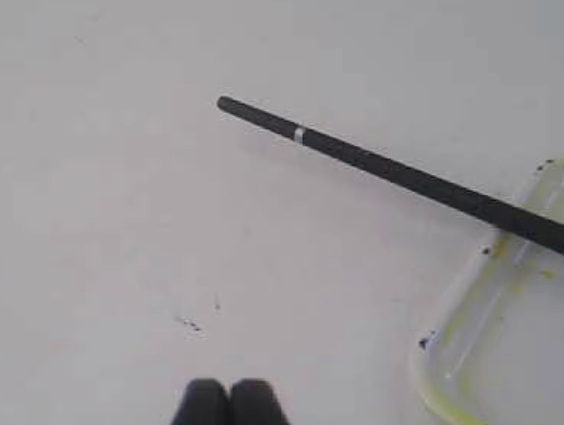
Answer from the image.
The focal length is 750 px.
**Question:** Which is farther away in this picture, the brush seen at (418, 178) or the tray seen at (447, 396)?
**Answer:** The brush.

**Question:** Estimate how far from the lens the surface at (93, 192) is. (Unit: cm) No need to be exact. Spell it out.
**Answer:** Forty centimetres.

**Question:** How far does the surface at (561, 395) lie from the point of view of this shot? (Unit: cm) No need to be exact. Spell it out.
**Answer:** Twenty-nine centimetres.

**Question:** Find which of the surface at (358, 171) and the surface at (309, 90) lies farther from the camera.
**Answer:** The surface at (309, 90).

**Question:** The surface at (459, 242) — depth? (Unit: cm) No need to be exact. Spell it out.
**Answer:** Thirty-six centimetres.

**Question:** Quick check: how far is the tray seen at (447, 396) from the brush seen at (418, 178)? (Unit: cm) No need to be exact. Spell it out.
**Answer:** Eleven centimetres.

